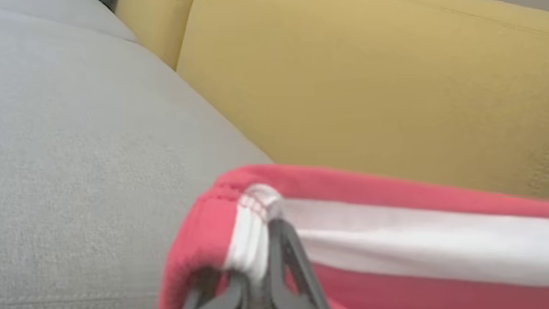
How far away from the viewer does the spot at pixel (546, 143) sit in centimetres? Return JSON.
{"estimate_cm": 50.8}

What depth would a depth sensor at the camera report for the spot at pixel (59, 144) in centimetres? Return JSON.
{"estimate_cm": 52.5}

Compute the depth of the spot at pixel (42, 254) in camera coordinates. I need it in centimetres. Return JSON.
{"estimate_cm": 36.8}

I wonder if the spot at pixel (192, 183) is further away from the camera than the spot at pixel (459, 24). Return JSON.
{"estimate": false}

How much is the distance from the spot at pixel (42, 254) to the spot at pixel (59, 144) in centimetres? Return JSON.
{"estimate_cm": 18.9}

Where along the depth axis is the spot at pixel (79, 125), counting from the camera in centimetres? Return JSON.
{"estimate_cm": 59.1}

